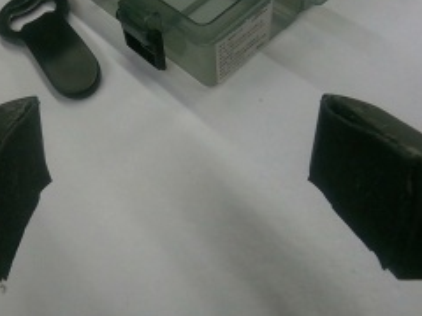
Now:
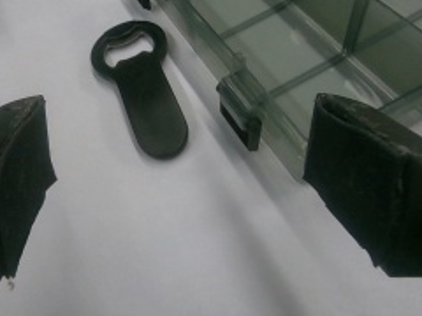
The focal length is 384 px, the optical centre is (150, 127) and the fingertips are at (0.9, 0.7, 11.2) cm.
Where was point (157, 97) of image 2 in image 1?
[67, 45]
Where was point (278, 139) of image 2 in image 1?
[184, 53]
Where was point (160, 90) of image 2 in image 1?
[68, 38]
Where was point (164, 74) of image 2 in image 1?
[70, 26]
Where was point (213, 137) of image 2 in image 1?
[124, 69]
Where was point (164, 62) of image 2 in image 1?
[68, 17]
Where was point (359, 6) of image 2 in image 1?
out of view
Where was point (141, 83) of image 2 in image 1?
[48, 36]
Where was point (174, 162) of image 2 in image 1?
[93, 97]
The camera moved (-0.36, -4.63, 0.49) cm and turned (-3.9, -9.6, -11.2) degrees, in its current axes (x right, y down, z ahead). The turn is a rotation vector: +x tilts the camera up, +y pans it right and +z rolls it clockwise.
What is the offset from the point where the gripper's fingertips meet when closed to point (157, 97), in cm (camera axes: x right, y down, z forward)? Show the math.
Match in image 1: (67, 45)
Lens distortion: small
Without the rotation = (67, 45) rotated by (3.9, 9.6, 11.2) degrees = (151, 11)
Disparity in y = 11 - 97 = -86 px
Pixels from centre = 11 - 127 = -116 px
Depth = (focal length * move down - pixels from centre * move ahead) / disparity = (384 * (-4.63) - (-116) * 0.49) / (-86) = (-1777.92 - (-56.84)) / (-86) = -1721.08 / (-86) = 20.0 cm
Right of the camera = (x - centre x) * depth / focal length = (157 - 150) * 20.0 / 384 = 0.4 cm
Down from the camera = (y - centre y) * depth / focal length = (97 - 127) * 20.0 / 384 = -1.6 cm
From the fingertips = (right, down, depth) - fingertips = (0.4, -1.6, 20.0) - (0.9, 0.7, 11.2) = (-0.5, -2.3, 8.8) cm
Between the fingers? no
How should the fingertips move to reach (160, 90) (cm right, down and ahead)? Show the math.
Match in image 1: (68, 38)
Lens distortion: small
Without the rotation = (68, 38) rotated by (3.9, 9.6, 11.2) degrees = (154, 4)
Disparity in y = 4 - 90 = -86 px
Pixels from centre = 4 - 127 = -123 px
Depth = (focal length * move down - pixels from centre * move ahead) / disparity = (384 * (-4.63) - (-123) * 0.49) / (-86) = (-1777.92 - (-60.27)) / (-86) = -1717.65 / (-86) = 20.0 cm
Right of the camera = (x - centre x) * depth / focal length = (160 - 150) * 20.0 / 384 = 0.5 cm
Down from the camera = (y - centre y) * depth / focal length = (90 - 127) * 20.0 / 384 = -1.9 cm
From the fingertips = (right, down, depth) - fingertips = (0.5, -1.9, 20.0) - (0.9, 0.7, 11.2) = (-0.4, -2.6, 8.8) cm
Between the fingers? no
